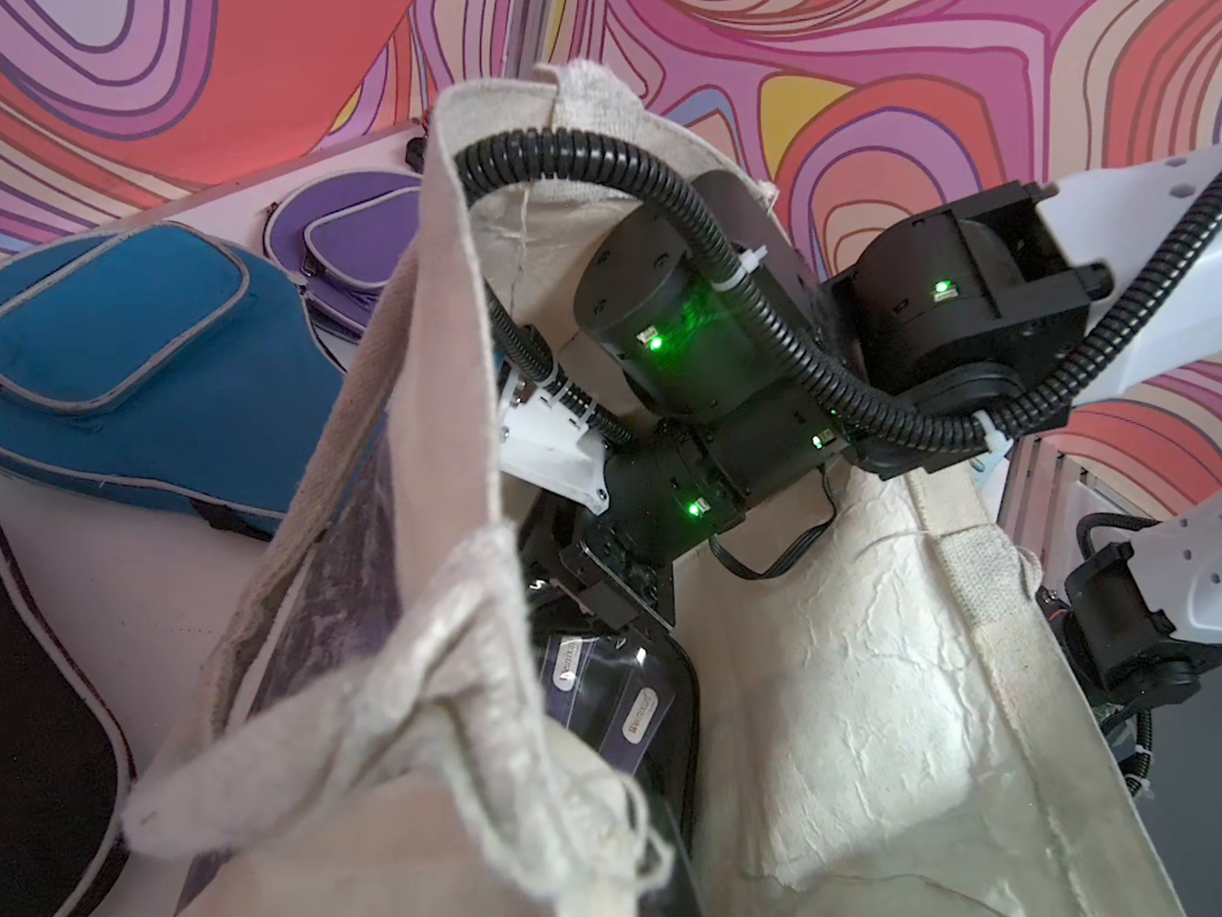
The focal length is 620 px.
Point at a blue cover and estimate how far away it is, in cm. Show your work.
Location: (148, 375)
Opposite edges: (104, 496), (168, 224)
Span in pixels = √((168 - 104)² + (496 - 224)²) = 279 px
Actual span ≈ 18.1 cm
Distance from the camera = focal length · actual span / span in pixels = 620 · 18.1 / 279 = 40.2 cm
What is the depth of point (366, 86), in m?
0.62
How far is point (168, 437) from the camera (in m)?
0.36
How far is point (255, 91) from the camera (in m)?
0.53
